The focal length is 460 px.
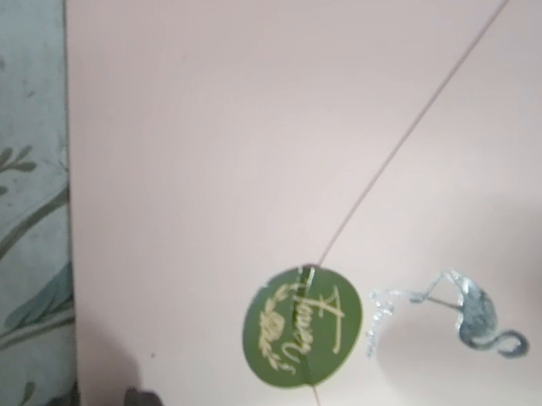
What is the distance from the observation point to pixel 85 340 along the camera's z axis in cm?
8.4

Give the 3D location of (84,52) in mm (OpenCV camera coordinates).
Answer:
(-31, -24, 72)

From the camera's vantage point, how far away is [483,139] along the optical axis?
11.6cm

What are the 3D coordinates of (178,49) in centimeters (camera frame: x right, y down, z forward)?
(-1.6, -2.6, 8.0)

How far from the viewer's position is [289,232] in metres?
0.100

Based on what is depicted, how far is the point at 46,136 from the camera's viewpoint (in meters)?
0.072

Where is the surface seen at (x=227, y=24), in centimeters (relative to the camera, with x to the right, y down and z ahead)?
(-0.8, -3.0, 8.3)

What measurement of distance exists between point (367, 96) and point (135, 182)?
0.161 feet

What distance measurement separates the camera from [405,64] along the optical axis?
102mm

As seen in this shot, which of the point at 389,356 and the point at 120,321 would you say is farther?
the point at 389,356

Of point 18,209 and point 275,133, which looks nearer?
point 18,209

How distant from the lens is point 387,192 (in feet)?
0.358

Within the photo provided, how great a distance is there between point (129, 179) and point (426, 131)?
0.063 metres

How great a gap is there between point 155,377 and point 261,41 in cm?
6.5

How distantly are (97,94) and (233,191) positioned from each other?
0.032 m

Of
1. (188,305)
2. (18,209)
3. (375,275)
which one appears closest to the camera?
(18,209)

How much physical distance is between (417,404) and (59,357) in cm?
8.6

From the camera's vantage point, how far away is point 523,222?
0.419 feet

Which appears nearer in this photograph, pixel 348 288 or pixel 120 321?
pixel 120 321

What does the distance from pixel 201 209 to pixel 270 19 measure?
3.6 cm

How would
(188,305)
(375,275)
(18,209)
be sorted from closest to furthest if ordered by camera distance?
(18,209)
(188,305)
(375,275)

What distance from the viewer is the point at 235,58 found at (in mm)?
86

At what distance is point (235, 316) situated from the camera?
9.9 cm
